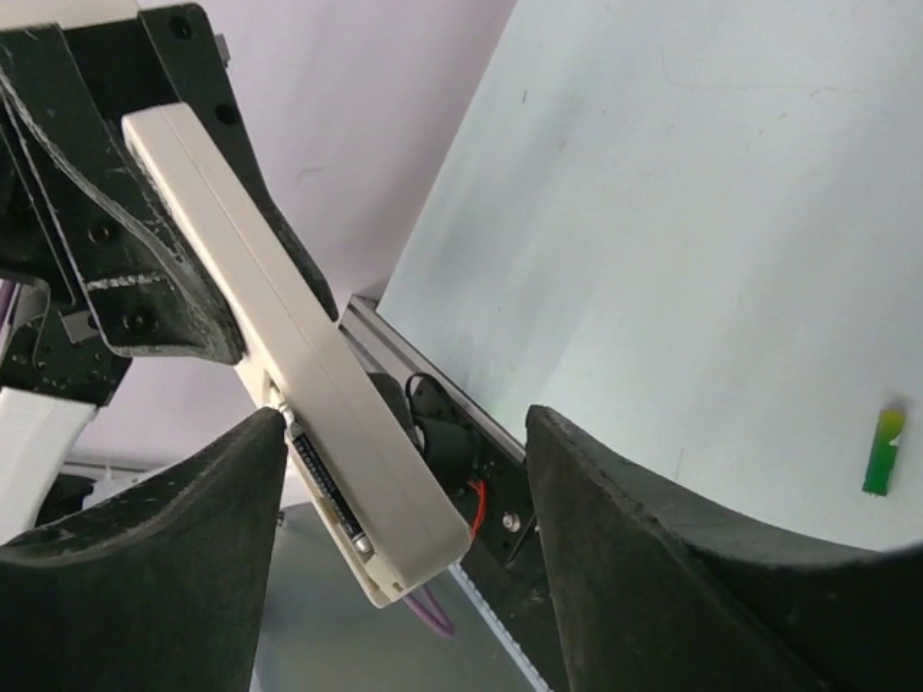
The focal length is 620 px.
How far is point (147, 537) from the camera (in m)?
0.07
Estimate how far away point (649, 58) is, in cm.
49.8
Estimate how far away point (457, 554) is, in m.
0.14
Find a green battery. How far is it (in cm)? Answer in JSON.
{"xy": [889, 433], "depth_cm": 31.3}
